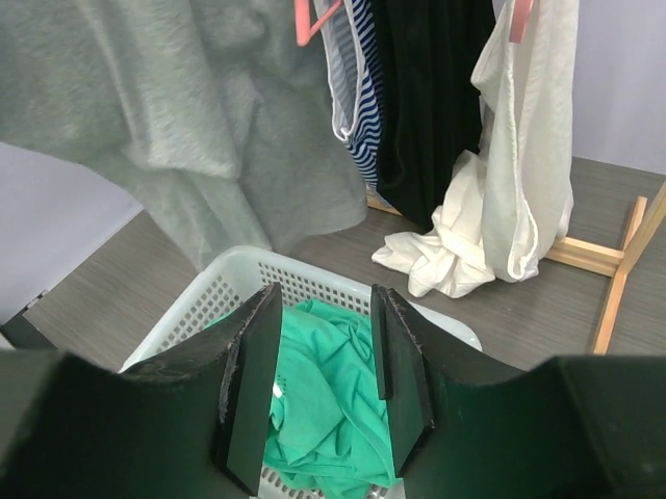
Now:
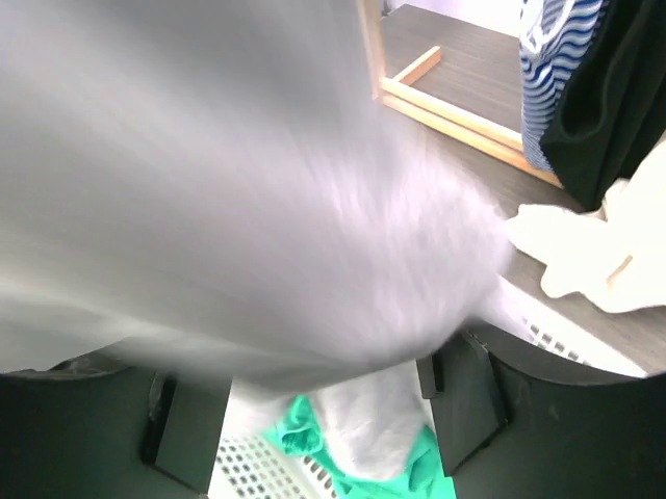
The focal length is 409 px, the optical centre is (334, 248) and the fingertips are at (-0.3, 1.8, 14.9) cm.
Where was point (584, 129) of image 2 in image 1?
[396, 178]
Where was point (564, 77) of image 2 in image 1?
[375, 148]
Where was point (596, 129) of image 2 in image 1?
[402, 177]
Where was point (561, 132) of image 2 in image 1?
[382, 182]
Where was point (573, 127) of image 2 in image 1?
[388, 178]
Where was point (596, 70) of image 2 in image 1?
[390, 143]
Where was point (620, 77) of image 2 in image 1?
[406, 145]
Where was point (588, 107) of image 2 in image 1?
[392, 165]
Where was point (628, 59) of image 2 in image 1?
[406, 134]
